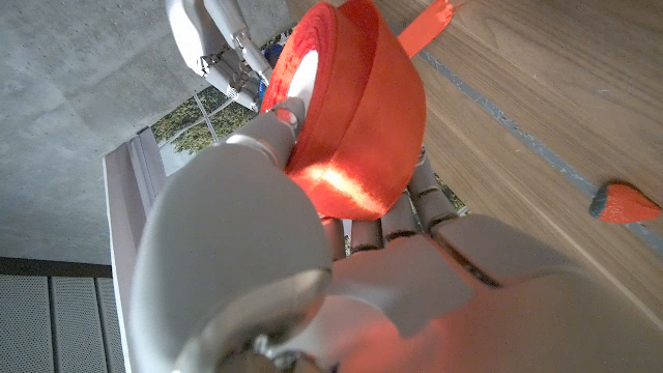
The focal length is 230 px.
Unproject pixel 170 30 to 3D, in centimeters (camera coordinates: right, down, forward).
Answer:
(-51.8, -49.5, 76.5)

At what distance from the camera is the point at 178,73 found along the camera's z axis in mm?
864

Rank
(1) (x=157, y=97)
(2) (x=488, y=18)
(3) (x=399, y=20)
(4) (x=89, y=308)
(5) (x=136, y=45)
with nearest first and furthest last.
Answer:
(2) (x=488, y=18) < (3) (x=399, y=20) < (5) (x=136, y=45) < (1) (x=157, y=97) < (4) (x=89, y=308)

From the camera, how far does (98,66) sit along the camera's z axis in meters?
0.728

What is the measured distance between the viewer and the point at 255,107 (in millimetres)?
323

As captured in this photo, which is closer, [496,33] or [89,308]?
[496,33]

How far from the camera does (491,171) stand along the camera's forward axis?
44.5 centimetres

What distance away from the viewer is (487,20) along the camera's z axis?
0.307m

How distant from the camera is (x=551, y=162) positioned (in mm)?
335

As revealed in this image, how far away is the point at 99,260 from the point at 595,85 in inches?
76.56

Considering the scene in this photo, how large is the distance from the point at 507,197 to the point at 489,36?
0.905 feet

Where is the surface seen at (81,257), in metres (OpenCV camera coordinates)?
(-1.294, 0.314, 1.216)

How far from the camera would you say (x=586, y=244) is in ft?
1.166

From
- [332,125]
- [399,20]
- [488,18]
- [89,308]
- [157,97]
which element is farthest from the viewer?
[89,308]

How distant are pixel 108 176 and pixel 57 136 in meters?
0.209

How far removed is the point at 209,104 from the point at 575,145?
3.141 feet

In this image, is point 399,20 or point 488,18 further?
point 399,20

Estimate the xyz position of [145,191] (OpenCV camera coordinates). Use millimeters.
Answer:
(-595, -5, 757)

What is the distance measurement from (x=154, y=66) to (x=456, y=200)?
1050 mm

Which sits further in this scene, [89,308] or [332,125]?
[89,308]

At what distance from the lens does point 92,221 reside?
110.3cm

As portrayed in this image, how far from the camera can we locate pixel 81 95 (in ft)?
2.476

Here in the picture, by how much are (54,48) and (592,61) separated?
114.5cm
